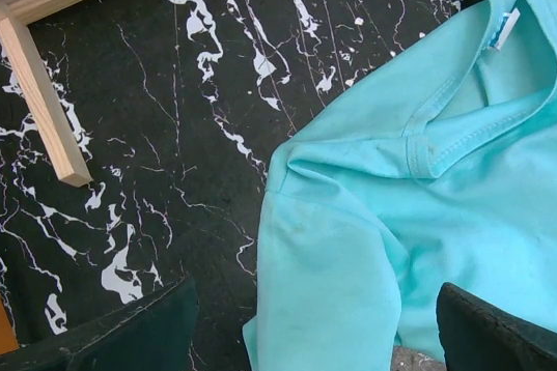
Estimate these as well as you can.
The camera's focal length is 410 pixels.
**Left or right of the gripper: the cloth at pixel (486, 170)? Reply in plain English.**
Right, that's it.

**What is the depth value of the cloth? Reply in plain English.**
About 11.0 inches from the camera.

